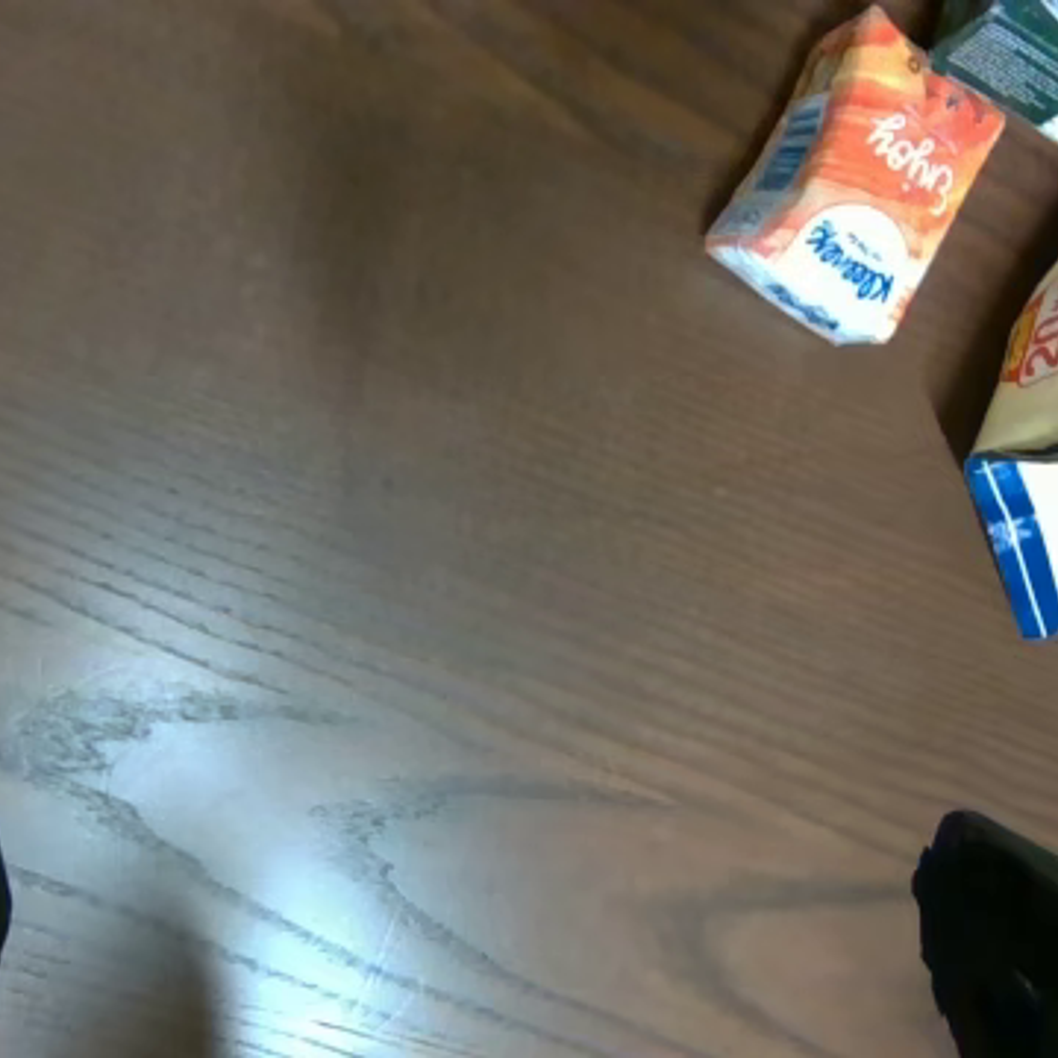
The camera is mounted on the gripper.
Q: Find the true width of the snack bag at pixel <830, 230>.
A: 5.4 cm
